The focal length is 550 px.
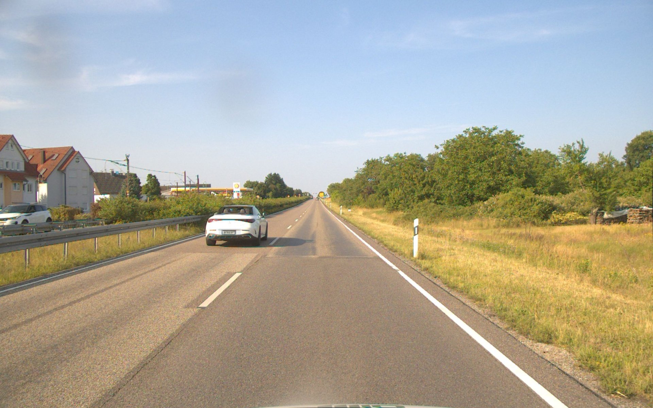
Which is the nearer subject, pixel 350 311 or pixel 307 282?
pixel 350 311

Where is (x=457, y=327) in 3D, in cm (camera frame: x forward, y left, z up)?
(685, -157, -151)

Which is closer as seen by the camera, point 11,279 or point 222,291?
point 222,291

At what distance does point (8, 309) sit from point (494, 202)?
5004 centimetres

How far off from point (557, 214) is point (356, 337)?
153 ft

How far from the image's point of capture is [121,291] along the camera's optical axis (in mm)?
9464

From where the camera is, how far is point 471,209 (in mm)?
54519

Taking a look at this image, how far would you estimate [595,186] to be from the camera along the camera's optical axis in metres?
45.0

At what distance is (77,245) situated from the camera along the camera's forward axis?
1711cm

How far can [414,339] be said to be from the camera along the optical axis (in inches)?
243

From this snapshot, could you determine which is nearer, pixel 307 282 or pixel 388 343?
pixel 388 343

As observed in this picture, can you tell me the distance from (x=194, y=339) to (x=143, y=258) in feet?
31.1

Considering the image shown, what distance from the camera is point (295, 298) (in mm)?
8882

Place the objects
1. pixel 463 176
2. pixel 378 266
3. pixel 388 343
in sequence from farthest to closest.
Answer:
1. pixel 463 176
2. pixel 378 266
3. pixel 388 343

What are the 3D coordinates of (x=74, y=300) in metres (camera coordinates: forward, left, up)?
(8.67, 4.05, -1.50)

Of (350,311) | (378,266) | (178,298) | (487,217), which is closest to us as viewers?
(350,311)

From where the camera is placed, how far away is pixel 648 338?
650 centimetres

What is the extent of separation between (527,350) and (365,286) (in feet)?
15.0

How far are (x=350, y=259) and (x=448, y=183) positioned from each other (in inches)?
2086

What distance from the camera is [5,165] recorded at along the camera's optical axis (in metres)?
73.2

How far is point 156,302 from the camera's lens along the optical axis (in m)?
8.32

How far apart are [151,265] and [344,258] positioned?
16.6 feet

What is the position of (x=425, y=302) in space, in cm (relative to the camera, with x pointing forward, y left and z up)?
(862, -147, -152)
